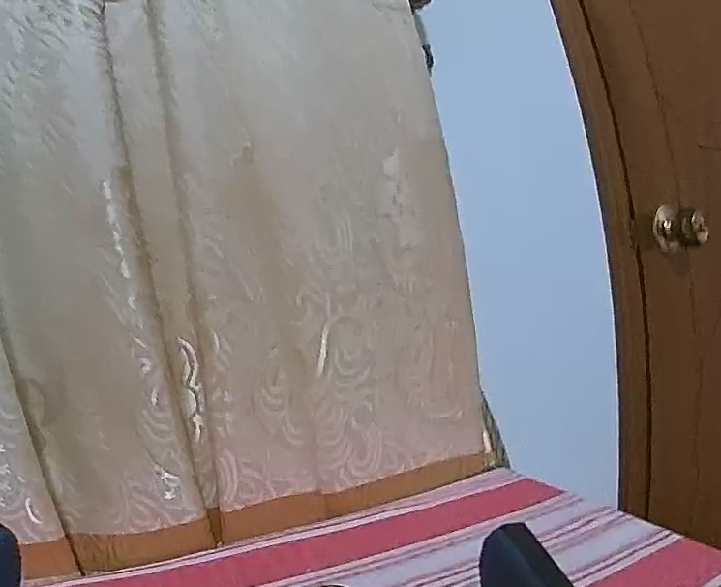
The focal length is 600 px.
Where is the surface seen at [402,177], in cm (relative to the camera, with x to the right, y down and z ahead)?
(3.4, -9.0, 45.7)

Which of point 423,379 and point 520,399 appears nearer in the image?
point 423,379

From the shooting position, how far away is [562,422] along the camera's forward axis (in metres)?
0.647

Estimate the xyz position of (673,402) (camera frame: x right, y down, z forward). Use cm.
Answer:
(43.5, 13.3, 72.8)

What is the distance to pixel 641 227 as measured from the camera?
0.706 m

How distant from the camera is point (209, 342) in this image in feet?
1.302

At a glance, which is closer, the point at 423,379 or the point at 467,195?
the point at 423,379

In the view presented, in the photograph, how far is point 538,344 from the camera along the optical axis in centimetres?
63.3

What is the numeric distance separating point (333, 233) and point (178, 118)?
5.50 inches

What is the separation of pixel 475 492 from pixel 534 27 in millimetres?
529

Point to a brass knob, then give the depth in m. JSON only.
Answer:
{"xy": [677, 226], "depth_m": 0.701}

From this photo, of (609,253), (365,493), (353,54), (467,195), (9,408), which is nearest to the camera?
(9,408)

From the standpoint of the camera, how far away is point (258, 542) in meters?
0.420

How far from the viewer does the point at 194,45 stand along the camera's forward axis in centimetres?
37.6

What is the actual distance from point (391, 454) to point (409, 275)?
0.485 feet

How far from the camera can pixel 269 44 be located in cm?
41.0

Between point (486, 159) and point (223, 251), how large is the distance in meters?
0.332

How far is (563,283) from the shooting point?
2.126ft
